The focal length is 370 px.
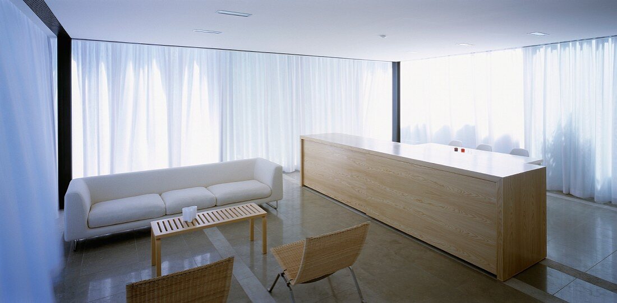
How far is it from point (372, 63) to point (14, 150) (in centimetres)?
748

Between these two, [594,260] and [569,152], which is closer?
[594,260]

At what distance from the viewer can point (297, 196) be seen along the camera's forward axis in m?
6.02

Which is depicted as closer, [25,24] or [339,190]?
[25,24]

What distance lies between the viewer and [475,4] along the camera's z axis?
134 inches

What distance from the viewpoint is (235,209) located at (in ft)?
13.6

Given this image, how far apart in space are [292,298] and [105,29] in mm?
4039

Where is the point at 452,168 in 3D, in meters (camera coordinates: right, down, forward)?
(1.39, 0.16, 3.56)

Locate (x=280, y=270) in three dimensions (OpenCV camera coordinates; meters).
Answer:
(-0.26, 1.13, 3.48)

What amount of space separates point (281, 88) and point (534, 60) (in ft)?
15.3

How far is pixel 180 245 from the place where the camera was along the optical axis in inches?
161

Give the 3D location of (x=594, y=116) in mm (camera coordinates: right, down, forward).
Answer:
(4404, -543, 5660)

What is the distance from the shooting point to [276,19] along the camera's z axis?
400 centimetres

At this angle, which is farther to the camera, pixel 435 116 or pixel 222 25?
pixel 435 116

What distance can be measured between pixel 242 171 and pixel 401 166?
8.24ft

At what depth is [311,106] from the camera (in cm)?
818

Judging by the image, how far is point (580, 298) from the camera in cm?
294

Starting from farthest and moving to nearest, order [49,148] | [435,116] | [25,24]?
[435,116]
[49,148]
[25,24]

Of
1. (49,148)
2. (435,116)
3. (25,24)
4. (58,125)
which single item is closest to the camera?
(25,24)

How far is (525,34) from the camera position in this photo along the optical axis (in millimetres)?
4996

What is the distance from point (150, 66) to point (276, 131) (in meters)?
2.72

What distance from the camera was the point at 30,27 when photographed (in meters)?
3.78

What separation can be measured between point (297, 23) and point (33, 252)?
336 cm
